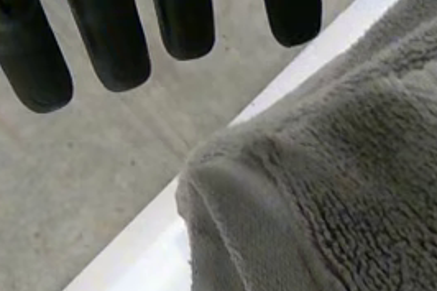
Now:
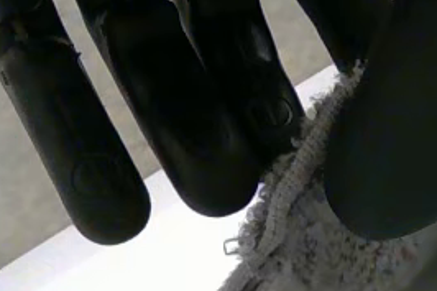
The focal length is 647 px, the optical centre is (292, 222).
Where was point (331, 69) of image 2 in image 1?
[142, 215]
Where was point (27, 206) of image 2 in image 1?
out of view
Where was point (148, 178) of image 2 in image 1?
out of view
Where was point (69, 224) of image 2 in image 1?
out of view
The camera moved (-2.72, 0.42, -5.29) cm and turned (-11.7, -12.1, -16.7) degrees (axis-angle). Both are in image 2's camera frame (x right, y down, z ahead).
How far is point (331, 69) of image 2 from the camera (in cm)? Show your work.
In image 1: (142, 215)
Lens distortion: small
Corrected for the turn = (142, 215) rotated by (11.7, 12.1, 16.7) degrees = (305, 60)
Parallax in x = 305 − 331 = -26 px
Pixels from centre = 305 − 292 = 13 px
Depth = (focal length × move right − pixels from centre × move ahead) / parallax = (647 × (-2.72) − 13 × (-5.29)) / (-26) = (-1759.84 − (-68.77)) / (-26) = -1691.07 / (-26) = 65.0 cm
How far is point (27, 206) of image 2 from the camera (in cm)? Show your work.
In image 1: out of view, so can't triangulate
Estimated depth ≈ 61.8 cm
